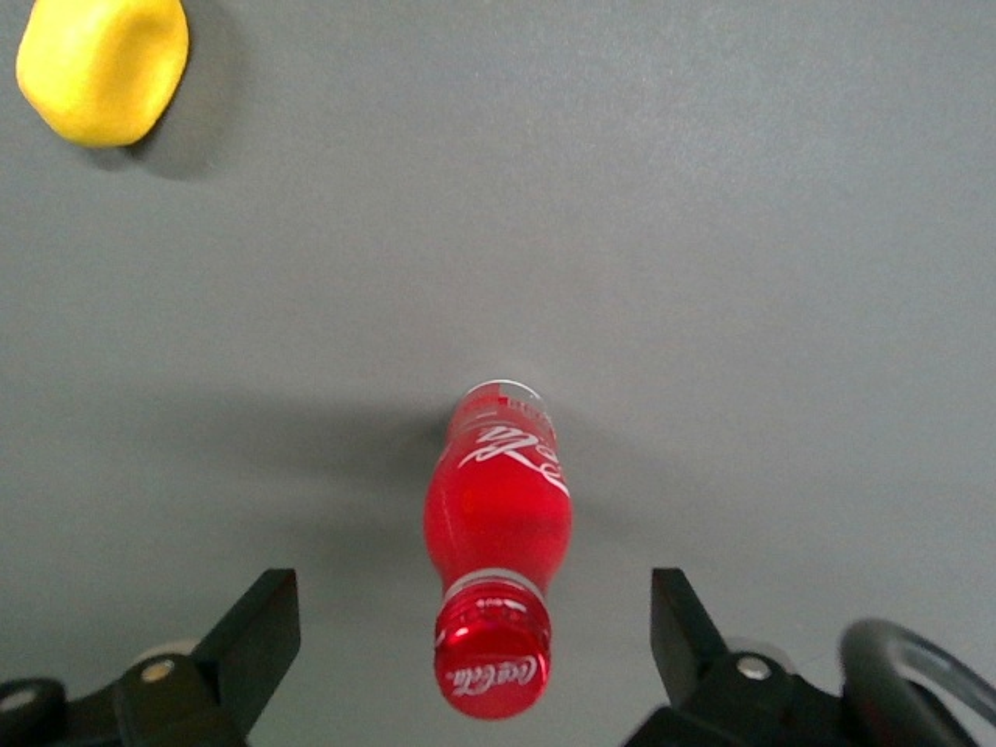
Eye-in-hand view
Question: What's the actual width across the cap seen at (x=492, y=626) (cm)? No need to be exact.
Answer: 2

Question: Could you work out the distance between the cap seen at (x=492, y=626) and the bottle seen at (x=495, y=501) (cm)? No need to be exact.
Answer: 5

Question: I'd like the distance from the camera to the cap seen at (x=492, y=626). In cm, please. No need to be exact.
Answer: 12

